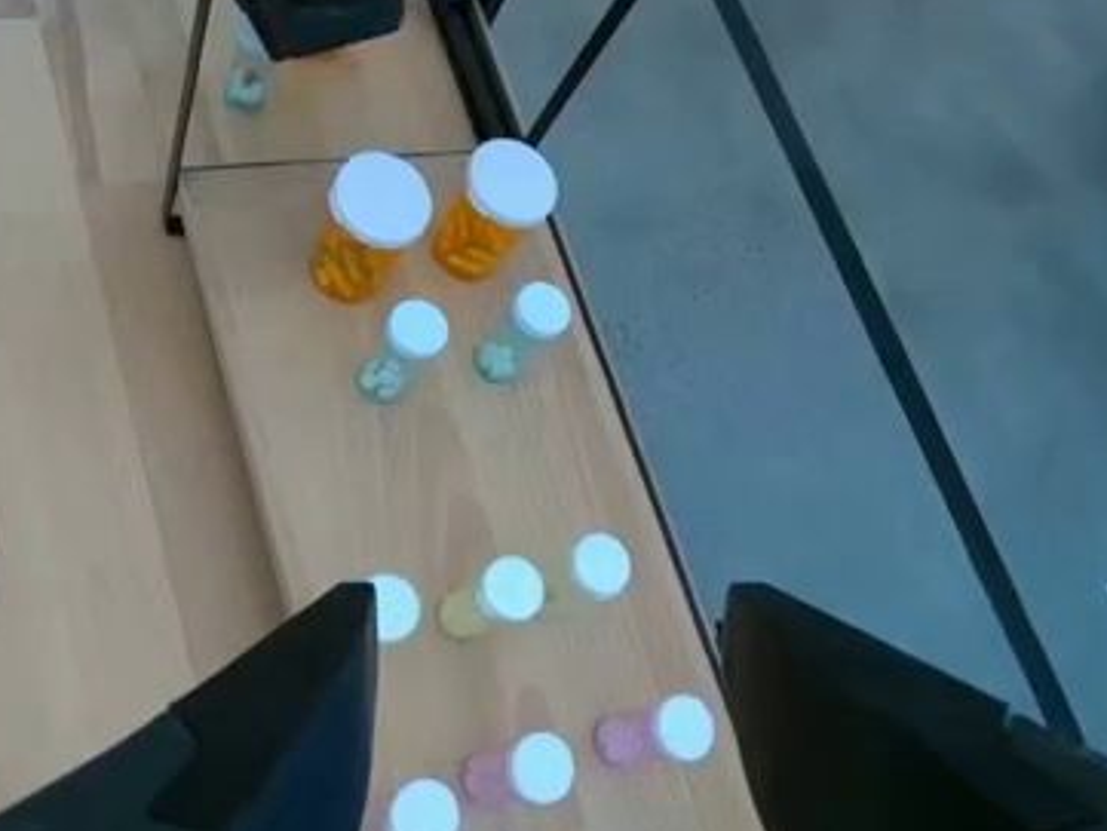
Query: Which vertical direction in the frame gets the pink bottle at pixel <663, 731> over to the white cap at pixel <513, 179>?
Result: up
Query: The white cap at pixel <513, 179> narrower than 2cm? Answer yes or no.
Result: no
